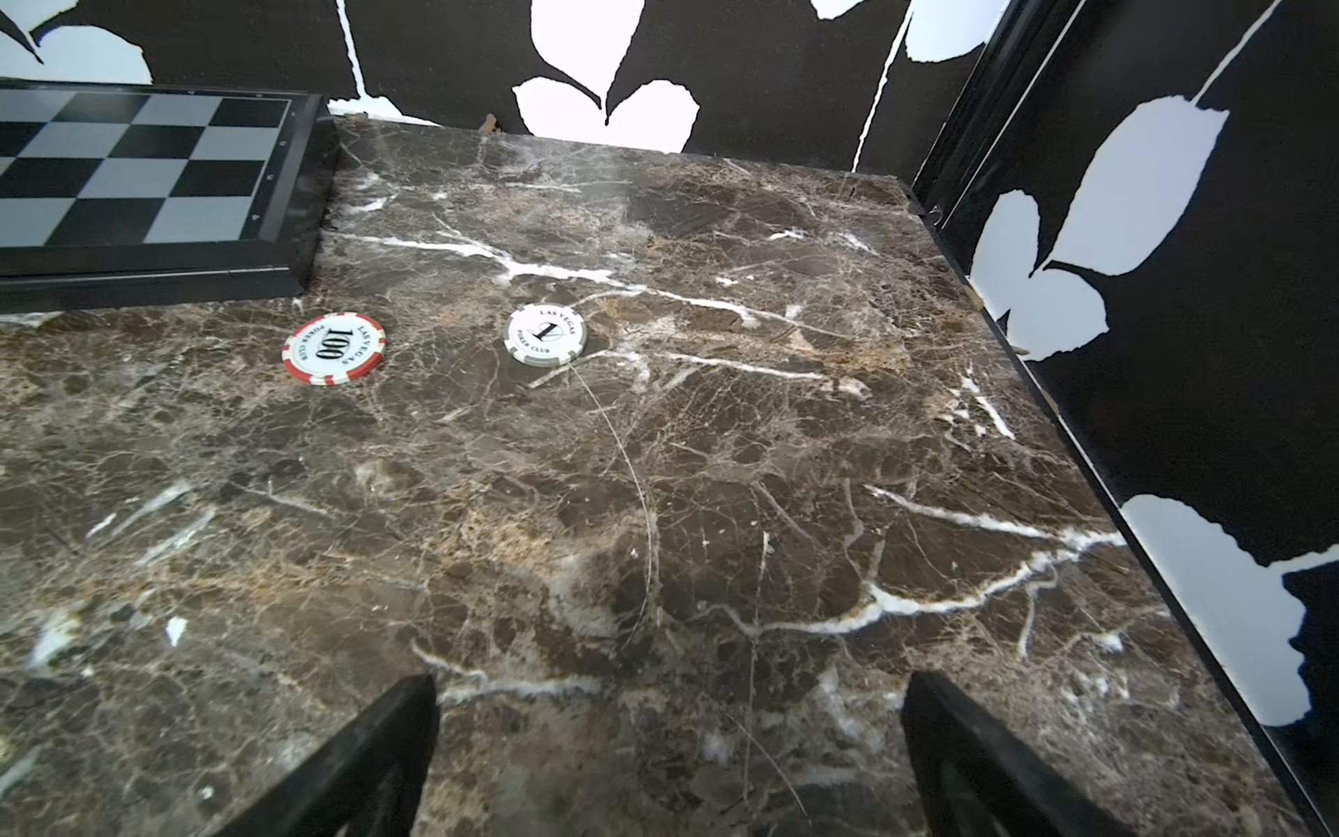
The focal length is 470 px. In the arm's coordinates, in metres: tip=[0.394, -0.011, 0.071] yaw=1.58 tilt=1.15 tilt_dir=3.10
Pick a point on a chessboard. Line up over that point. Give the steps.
Chessboard: at (146, 181)
Spot straight below the gripper: (640, 744)
Gap right in the picture ≈ -0.239 m
Gap up in the picture ≈ 0.193 m
Picture right, in the arm's axes = (cos(yaw), sin(yaw)) = (cos(1.58), sin(1.58)) = (-0.009, 1.000)
Picture up, in the arm's axes = (-sin(yaw), cos(yaw)) = (-1.000, -0.009)
Move = gap right × picture right + gap up × picture up = -0.239 × (-0.009, 1.000) + 0.193 × (-1.000, -0.009) = (-0.191, -0.241) m
New position = tip + move = (0.394, -0.011) + (-0.191, -0.241) = (0.203, -0.252) m
Distance to move = √((-0.191)² + (-0.241)²) = 0.308 m
Lined up to begin with (within 0.02 m)? 0.308 ≥ 0.02, so no
